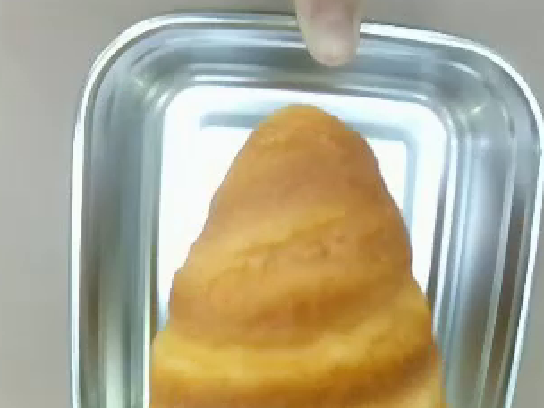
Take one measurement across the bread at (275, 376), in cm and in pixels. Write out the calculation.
True size ≈ 5.9 cm
Edges: (149, 365), (445, 393)
Size in pixels = sqrt((445 - 149)^2 + (393 - 365)^2) = 297 px
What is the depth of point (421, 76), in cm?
18.6
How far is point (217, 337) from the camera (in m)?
0.118
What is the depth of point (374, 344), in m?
0.116
